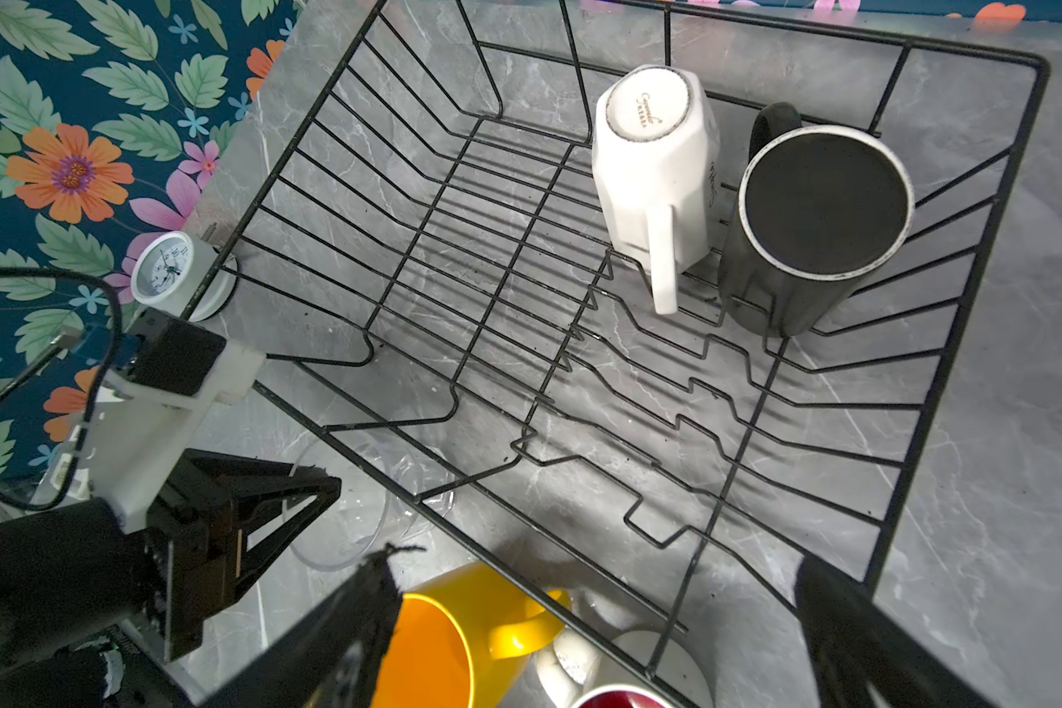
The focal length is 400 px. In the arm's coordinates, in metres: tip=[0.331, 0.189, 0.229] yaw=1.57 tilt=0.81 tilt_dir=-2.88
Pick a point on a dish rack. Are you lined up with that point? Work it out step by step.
Dish rack: pixel (810, 432)
Spot straight below the gripper: (665, 513)
Error right in the image ≈ 0.105 m
Error up in the image ≈ 0.051 m
Image right, in the arm's axes = (cos(yaw), sin(yaw)) = (cos(1.57), sin(1.57)) = (0.001, 1.000)
Image up, in the arm's axes = (-sin(yaw), cos(yaw)) = (-1.000, 0.001)
Move = error right × image right + error up × image up = 0.105 × (0.001, 1.000) + 0.051 × (-1.000, 0.001) = (-0.051, 0.105) m
Goal = tip + move = (0.331, 0.189) + (-0.051, 0.105) = (0.280, 0.294) m
Length of the move = √((-0.051)² + 0.105²) = 0.117 m
Lined up (within 0.02 m)? 0.117 ≥ 0.02, so no
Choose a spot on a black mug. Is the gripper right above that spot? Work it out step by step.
Black mug: pixel (826, 203)
Spot straight below the gripper: (665, 513)
Error right in the image ≈ 0.096 m
Error up in the image ≈ 0.140 m
Image right, in the arm's axes = (cos(yaw), sin(yaw)) = (cos(1.57), sin(1.57)) = (0.001, 1.000)
Image up, in the arm's axes = (-sin(yaw), cos(yaw)) = (-1.000, 0.001)
Move = error right × image right + error up × image up = 0.096 × (0.001, 1.000) + 0.140 × (-1.000, 0.001) = (-0.140, 0.096) m
Goal = tip + move = (0.331, 0.189) + (-0.140, 0.096) = (0.191, 0.285) m
Length of the move = √((-0.140)² + 0.096²) = 0.170 m
Lined up (within 0.02 m)? 0.170 ≥ 0.02, so no
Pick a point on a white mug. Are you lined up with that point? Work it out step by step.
White mug: pixel (655, 133)
Spot straight below the gripper: (665, 513)
Error right in the image ≈ 0.018 m (measured in the arm's xy plane; from this camera angle, the point appears left of the landing spot)
Error up in the image ≈ 0.182 m
Image right, in the arm's axes = (cos(yaw), sin(yaw)) = (cos(1.57), sin(1.57)) = (0.001, 1.000)
Image up, in the arm's axes = (-sin(yaw), cos(yaw)) = (-1.000, 0.001)
Move = error right × image right + error up × image up = 0.018 × (0.001, 1.000) + 0.182 × (-1.000, 0.001) = (-0.182, 0.018) m
Goal = tip + move = (0.331, 0.189) + (-0.182, 0.018) = (0.149, 0.207) m
Length of the move = √((-0.182)² + 0.018²) = 0.183 m
Lined up (within 0.02 m)? 0.183 ≥ 0.02, so no
